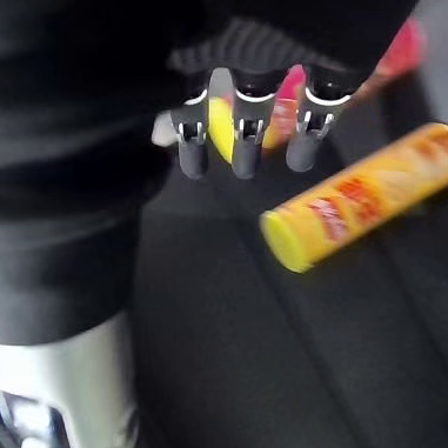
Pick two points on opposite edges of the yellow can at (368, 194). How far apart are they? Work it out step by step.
True size ~ 5.8 cm
Edge pixels: (352, 164), (383, 222)
Size in pixels = sqrt((383 - 352)**2 + (222 - 164)**2) = 66 px
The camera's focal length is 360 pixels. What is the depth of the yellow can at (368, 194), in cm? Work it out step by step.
Depth = focal length * true size / size in pixels = 360 * 5.8 / 66 = 31.6 cm
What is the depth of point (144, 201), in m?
0.066
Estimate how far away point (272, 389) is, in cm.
46.2
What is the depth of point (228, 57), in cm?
7.2
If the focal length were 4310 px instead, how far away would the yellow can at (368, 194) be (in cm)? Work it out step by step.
Depth = focal length * true size / size in pixels = 4310 * 5.8 / 66 = 378.8 cm
